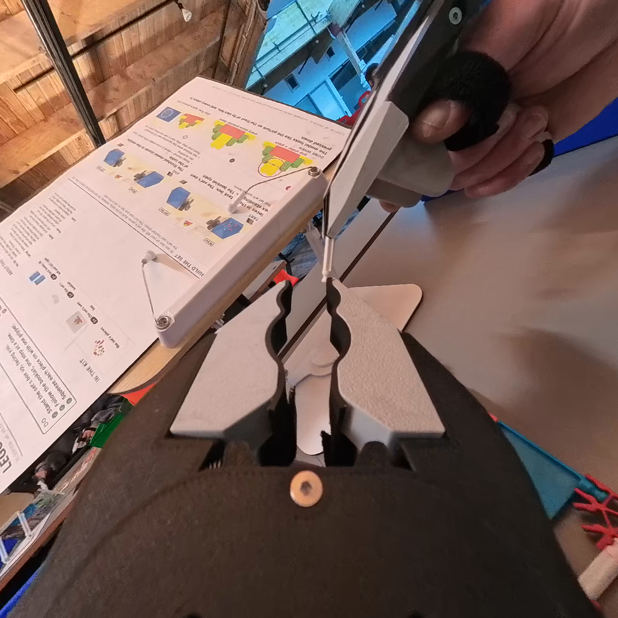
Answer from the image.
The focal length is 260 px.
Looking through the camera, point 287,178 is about 0.28 m away.
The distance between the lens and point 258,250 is 0.23 m.
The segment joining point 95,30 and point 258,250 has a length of 4.01 m.
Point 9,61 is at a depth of 2.21 m.
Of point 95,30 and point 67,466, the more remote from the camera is point 95,30.
